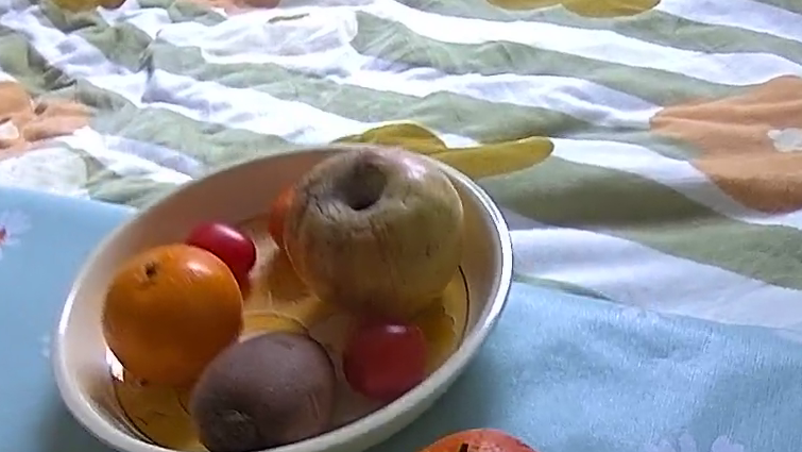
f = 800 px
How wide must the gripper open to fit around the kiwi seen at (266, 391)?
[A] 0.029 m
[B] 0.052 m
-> [B] 0.052 m
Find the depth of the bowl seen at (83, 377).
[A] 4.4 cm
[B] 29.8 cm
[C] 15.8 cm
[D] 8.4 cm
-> [B] 29.8 cm
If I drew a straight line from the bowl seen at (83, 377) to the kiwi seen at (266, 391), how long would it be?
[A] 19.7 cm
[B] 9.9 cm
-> [B] 9.9 cm
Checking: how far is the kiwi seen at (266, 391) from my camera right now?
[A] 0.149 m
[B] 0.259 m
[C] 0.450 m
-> [B] 0.259 m
